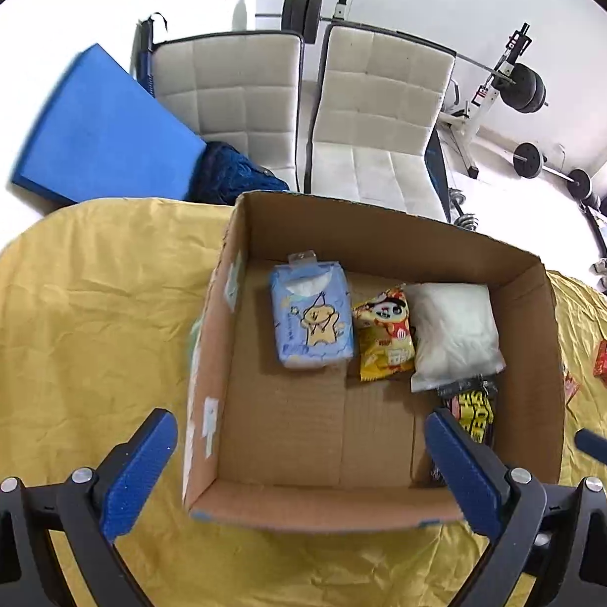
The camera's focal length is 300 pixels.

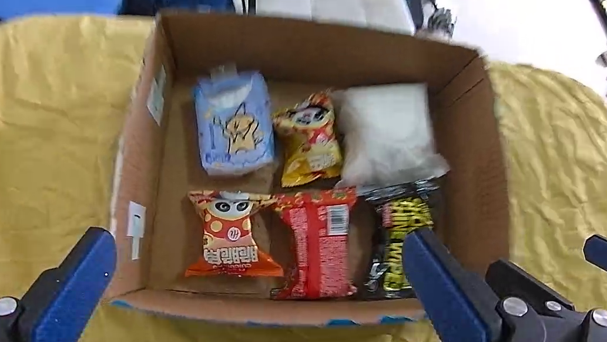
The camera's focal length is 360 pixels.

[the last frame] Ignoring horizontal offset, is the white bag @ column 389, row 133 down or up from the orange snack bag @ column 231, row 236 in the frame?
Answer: Up.
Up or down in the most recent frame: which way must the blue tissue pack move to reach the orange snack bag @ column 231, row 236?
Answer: Down.
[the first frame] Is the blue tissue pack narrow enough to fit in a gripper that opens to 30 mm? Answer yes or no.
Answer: No.
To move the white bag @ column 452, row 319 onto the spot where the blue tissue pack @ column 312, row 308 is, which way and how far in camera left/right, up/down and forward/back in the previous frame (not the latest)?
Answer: 137 mm left, 10 mm up, 7 mm forward.
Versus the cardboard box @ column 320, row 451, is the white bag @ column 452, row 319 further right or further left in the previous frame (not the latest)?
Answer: Right.
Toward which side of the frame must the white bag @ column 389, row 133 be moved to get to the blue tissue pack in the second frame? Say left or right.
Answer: Left.
